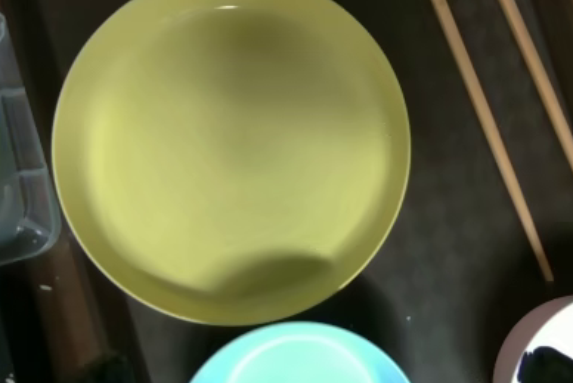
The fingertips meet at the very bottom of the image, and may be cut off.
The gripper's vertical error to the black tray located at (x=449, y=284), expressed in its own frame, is 0.086 meters down.
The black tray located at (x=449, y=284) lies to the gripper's right.
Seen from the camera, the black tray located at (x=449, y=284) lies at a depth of 0.269 meters.
